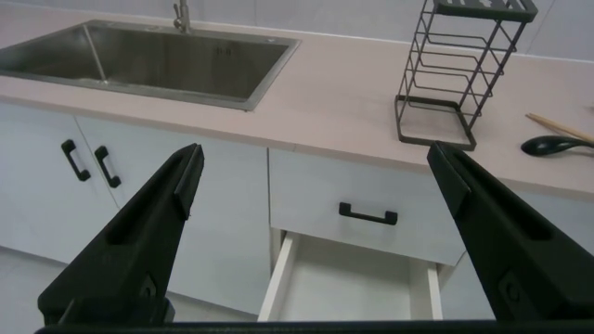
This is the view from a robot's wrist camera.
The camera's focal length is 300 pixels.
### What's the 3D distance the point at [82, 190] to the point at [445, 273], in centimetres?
83.0cm

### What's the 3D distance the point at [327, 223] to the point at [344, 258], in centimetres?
23.5cm

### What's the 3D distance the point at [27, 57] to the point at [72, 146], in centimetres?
37.0cm

